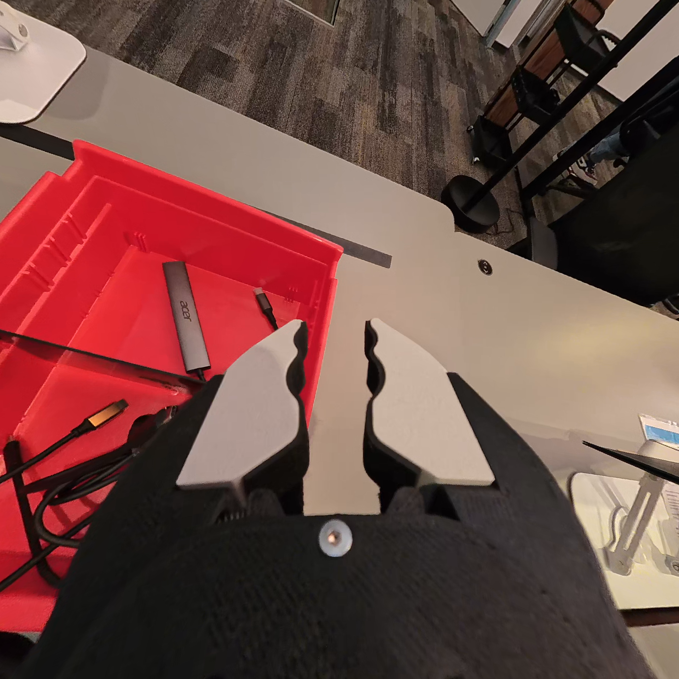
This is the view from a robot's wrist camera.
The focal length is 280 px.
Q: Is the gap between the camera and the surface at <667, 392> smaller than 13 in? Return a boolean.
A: false
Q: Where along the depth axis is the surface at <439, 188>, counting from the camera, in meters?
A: 1.742 m or so.
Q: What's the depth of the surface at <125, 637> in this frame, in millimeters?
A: Somewhere near 40 mm.
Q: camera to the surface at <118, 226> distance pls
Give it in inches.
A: 10.3 in from the camera.
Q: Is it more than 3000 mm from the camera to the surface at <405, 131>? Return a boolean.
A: false
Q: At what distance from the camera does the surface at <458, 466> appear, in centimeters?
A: Approximately 6.6 cm.
